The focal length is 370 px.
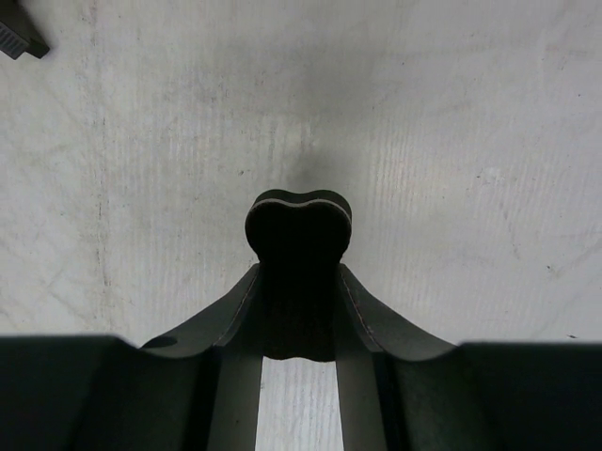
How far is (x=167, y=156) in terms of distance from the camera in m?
0.210

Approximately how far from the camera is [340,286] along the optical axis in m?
0.118

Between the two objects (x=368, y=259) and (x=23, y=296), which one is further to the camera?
(x=23, y=296)

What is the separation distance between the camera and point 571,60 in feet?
0.605

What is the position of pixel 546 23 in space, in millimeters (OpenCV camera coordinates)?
(122, -104, 182)

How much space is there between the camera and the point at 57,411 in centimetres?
3.1

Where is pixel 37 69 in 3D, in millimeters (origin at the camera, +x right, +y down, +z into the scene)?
(-150, -91, 205)

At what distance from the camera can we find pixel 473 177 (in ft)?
0.654

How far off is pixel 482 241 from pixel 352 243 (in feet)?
0.240

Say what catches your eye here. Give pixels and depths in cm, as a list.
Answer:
- black eraser (299, 211): 13.1 cm

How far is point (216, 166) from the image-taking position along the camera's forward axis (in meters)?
0.209

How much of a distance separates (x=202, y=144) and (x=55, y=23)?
102 millimetres

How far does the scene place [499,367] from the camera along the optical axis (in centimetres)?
3.3

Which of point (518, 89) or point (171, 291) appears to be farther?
point (171, 291)

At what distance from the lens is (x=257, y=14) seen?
19.1 cm

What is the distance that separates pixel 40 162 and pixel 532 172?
0.282 m

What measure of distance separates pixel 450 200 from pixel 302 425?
17.3cm
